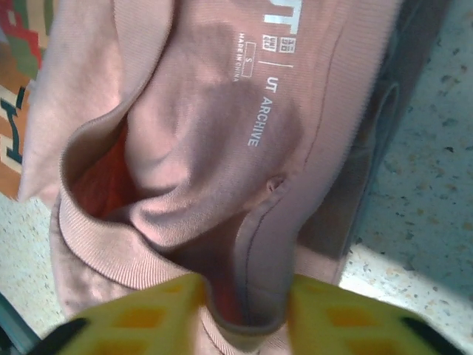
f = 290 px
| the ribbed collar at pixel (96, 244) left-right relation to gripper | left |
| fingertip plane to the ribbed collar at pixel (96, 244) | 0.5 in |
